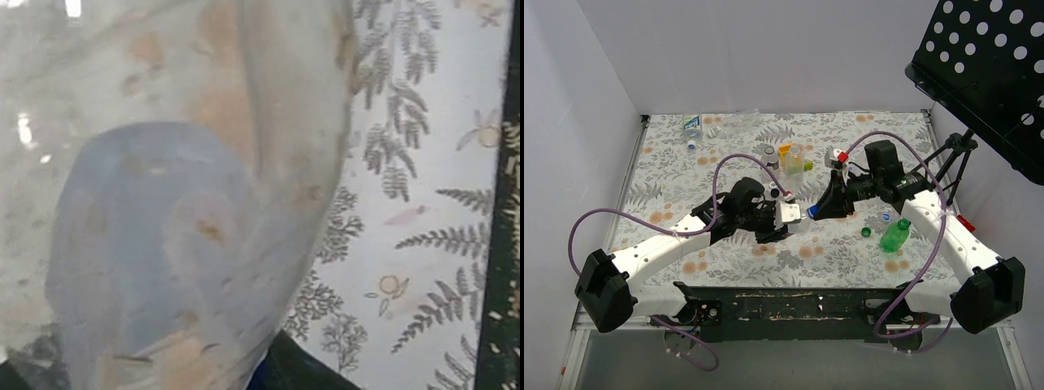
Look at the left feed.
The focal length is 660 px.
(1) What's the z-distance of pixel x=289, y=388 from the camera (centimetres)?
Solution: 9.0 centimeters
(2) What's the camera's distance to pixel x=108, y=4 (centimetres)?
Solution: 6.3 centimeters
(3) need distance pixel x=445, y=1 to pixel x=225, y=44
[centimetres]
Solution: 24.4 centimeters
